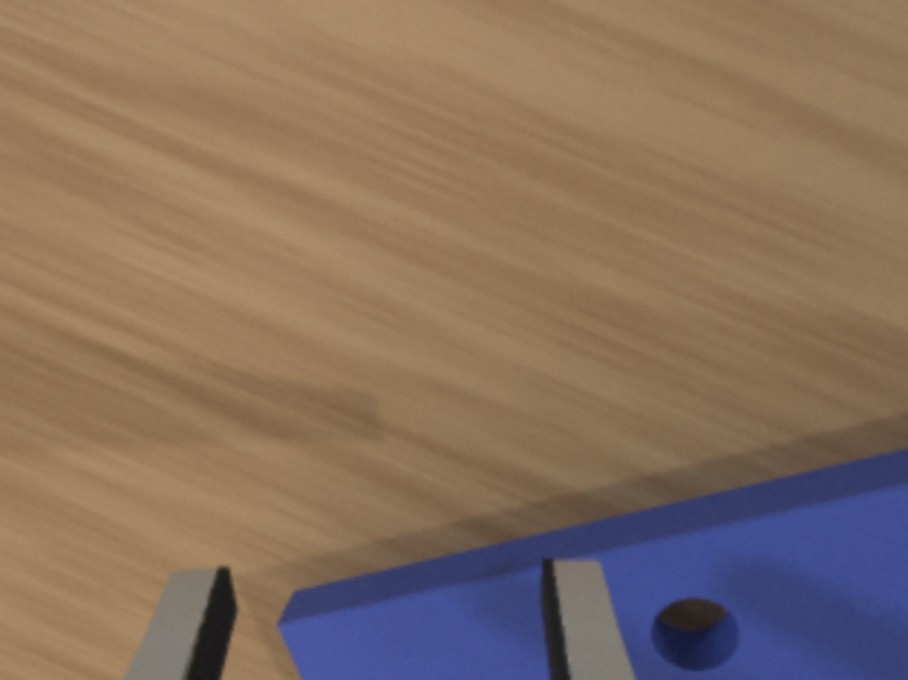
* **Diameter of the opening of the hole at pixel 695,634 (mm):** 13
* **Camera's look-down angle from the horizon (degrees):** 69
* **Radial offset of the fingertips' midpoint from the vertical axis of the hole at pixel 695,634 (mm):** 48
